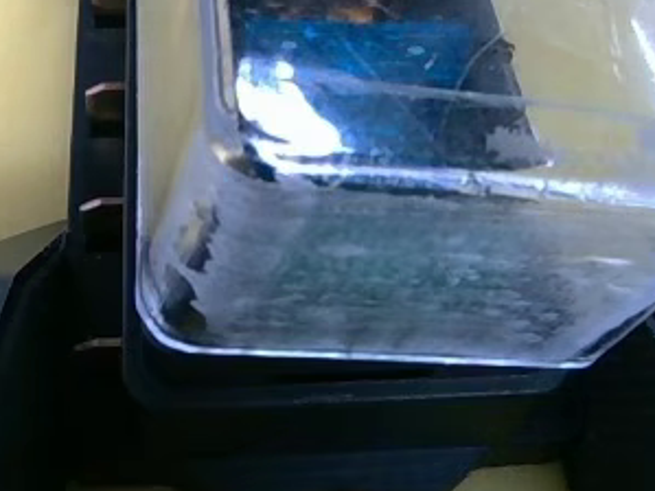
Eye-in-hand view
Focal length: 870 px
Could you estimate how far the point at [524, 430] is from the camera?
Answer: approx. 8.1 cm
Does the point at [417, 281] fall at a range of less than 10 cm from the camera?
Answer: yes
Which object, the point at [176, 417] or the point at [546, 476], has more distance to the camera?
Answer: the point at [546, 476]
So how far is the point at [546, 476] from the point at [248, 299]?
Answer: approx. 4.5 cm
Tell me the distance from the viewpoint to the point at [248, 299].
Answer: approx. 6.2 cm
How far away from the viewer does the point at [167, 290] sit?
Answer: approx. 6.2 cm
